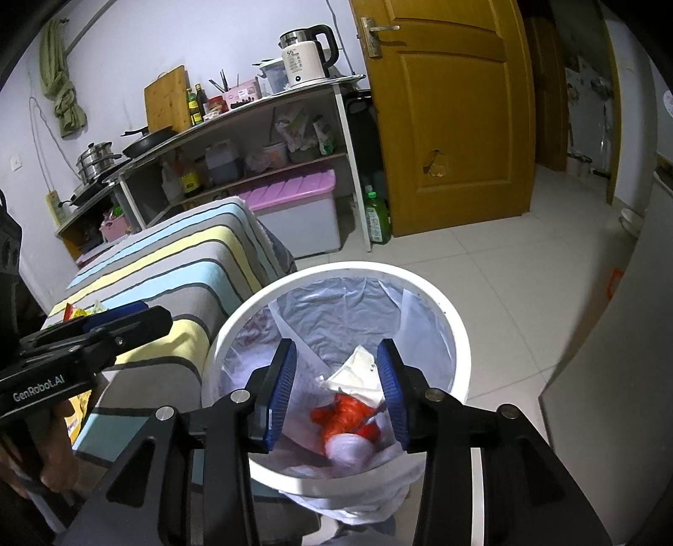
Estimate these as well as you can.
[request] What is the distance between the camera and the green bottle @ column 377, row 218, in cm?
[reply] Roughly 107.3 centimetres
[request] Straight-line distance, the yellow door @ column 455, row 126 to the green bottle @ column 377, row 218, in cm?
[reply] Roughly 54.4 centimetres
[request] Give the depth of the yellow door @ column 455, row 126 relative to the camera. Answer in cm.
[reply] Roughly 85.2 centimetres
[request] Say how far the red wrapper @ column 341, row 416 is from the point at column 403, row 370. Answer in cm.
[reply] Roughly 25.6 centimetres
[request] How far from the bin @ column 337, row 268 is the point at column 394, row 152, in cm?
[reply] Roughly 83.1 centimetres
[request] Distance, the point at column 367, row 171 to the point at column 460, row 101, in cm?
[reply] Roughly 54.3 centimetres
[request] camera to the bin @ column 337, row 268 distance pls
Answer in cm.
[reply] Roughly 30.4 centimetres
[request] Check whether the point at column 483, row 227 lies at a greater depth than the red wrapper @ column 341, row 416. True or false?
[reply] True
